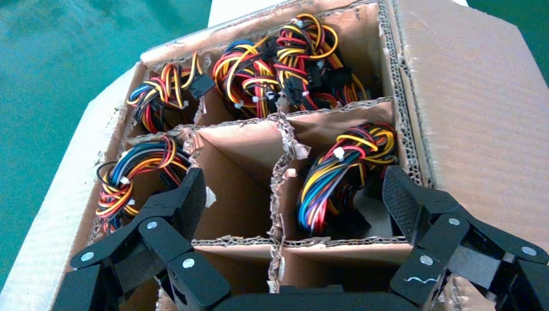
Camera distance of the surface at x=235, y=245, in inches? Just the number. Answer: 7.3
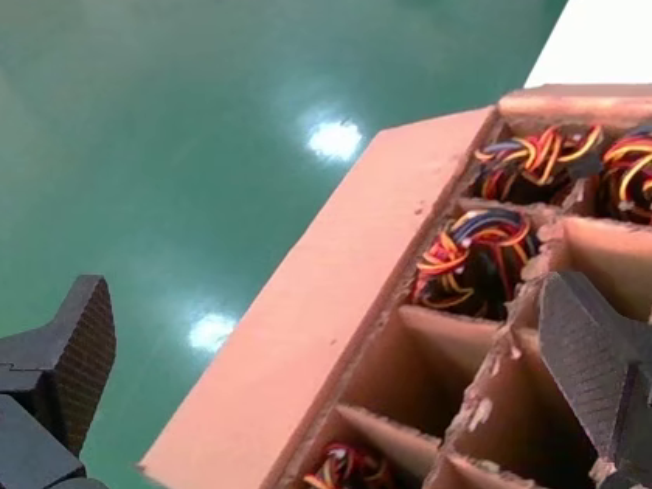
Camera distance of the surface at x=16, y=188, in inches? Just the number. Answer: 105.5
